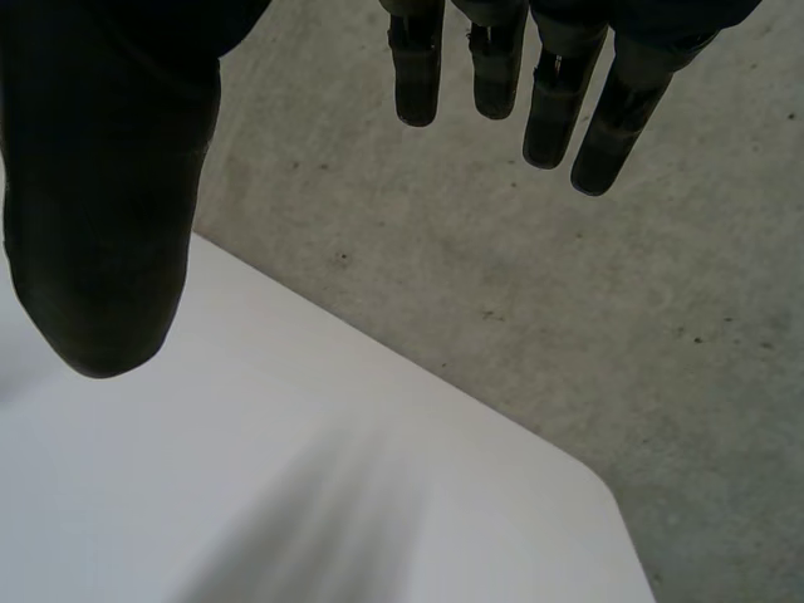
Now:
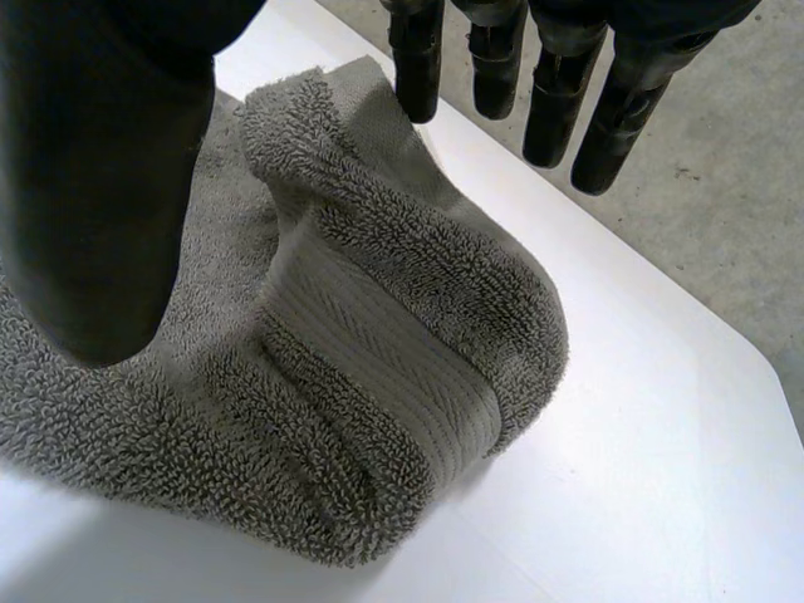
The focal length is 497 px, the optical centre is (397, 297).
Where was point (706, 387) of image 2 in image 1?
[545, 548]
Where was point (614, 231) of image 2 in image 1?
[442, 376]
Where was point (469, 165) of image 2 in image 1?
[278, 343]
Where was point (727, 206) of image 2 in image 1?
[533, 341]
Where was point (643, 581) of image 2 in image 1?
out of view
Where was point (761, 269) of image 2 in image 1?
[575, 393]
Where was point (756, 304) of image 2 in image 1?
[579, 426]
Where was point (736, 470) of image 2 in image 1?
out of view
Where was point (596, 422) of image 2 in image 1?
out of view
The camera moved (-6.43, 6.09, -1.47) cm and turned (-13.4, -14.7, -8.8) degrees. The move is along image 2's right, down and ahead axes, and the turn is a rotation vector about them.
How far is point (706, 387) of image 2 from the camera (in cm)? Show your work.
Same point in image 1: (545, 548)
Lens distortion: small
Without the rotation = (545, 548) rotated by (13.4, 14.7, 8.8) degrees = (642, 462)
Shift in y = 462 - 387 = 75 px
Pixels from centre = 462 - 297 = 165 px
Depth = (focal length · move down - pixels from centre · move ahead) / shift = (497 · 6.09 - 165 · (-1.47)) / 75 = (3026.73 - (-242.55)) / 75 = 3269.28 / 75 = 43.6 cm
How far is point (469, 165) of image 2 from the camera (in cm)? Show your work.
Same point in image 1: (278, 343)
Lens distortion: small
Without the rotation = (278, 343) rotated by (13.4, 14.7, 8.8) degrees = (411, 218)
Shift in x = 411 - 469 = -58 px
Pixels from centre = 411 - 397 = 14 px
Depth = (focal length · move right - pixels from centre · move ahead) / shift = (497 · (-6.43) - 14 · (-1.47)) / (-58) = (-3195.71 - (-20.58)) / (-58) = -3175.13 / (-58) = 54.7 cm
